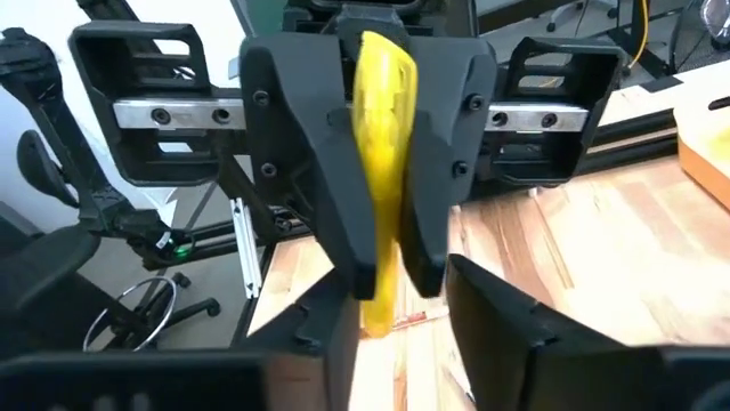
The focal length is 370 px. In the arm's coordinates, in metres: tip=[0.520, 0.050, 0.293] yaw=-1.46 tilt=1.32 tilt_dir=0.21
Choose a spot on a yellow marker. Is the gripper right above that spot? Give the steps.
Yellow marker: pixel (386, 73)
Going straight down, the gripper lands at: (407, 269)
Gap right in the picture ≈ 0.012 m, ignoring height (the point only appears left of the landing spot because of the viewpoint)
Gap up in the picture ≈ 0.013 m
Picture right, in the arm's axes = (cos(yaw), sin(yaw)) = (cos(-1.46), sin(-1.46)) = (0.111, -0.994)
Picture up, in the arm's axes = (-sin(yaw), cos(yaw)) = (0.994, 0.111)
Move = gap right · picture right + gap up · picture up = 0.012 · (0.111, -0.994) + 0.013 · (0.994, 0.111) = (0.014, -0.010) m
Goal = tip + move = (0.520, 0.050) + (0.014, -0.010) = (0.534, 0.040) m
Length of the move = √(0.014² + (-0.010)²) = 0.017 m
Lined up (within 0.02 m)? 0.017 < 0.02, so yes
